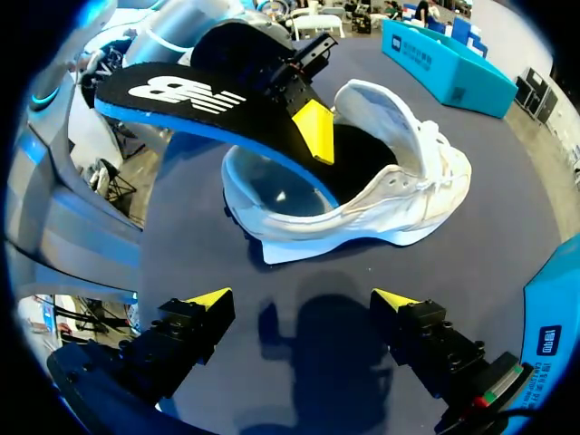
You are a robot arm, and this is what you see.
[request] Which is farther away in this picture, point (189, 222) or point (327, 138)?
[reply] Point (189, 222)
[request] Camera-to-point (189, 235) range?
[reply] Approximately 240 mm
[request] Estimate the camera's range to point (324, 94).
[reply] Approximately 319 mm
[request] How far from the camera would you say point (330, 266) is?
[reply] Approximately 201 mm
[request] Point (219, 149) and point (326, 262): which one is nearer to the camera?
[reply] Point (326, 262)
